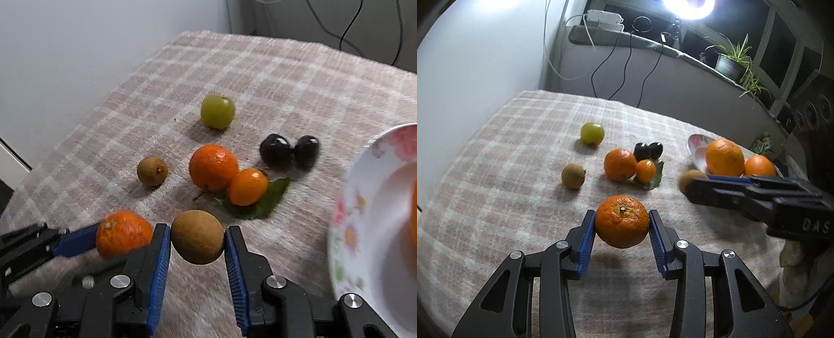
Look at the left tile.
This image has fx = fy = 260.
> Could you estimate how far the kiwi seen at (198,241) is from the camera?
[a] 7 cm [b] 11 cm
[b]
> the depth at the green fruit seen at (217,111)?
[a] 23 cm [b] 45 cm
[a]
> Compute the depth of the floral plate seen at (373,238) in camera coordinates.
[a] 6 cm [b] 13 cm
[b]
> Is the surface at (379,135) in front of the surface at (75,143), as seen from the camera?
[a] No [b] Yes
[b]
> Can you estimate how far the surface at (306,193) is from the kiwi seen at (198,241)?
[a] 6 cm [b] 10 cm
[b]
